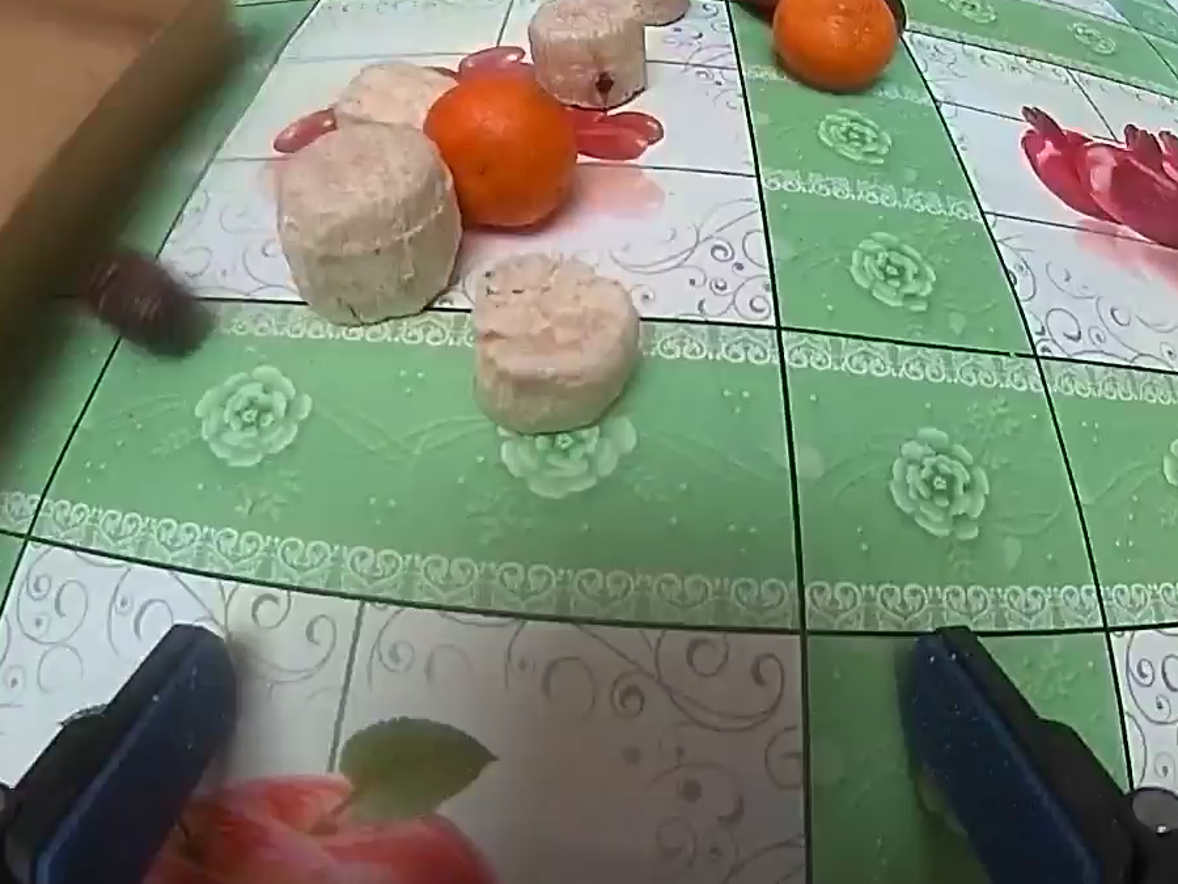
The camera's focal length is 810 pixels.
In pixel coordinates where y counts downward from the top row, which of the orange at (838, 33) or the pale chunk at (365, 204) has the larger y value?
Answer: the pale chunk
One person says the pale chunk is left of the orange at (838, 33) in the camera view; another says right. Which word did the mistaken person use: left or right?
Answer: right
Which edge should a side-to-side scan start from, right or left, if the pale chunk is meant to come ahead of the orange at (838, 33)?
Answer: left
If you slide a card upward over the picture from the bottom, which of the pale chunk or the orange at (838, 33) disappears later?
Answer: the orange
